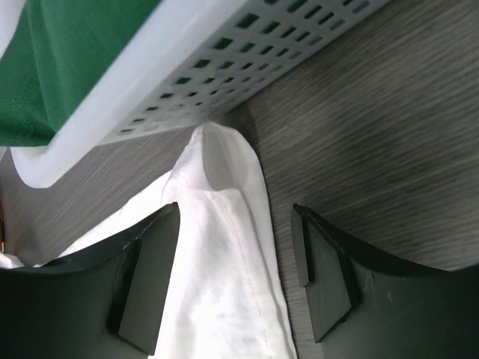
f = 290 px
In the left-right direction, the white basket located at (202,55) is displaced from the claw by 0.01 m to the left.
From the fingertips, the distance to the bundled green t-shirt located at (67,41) comes to 0.10 m.
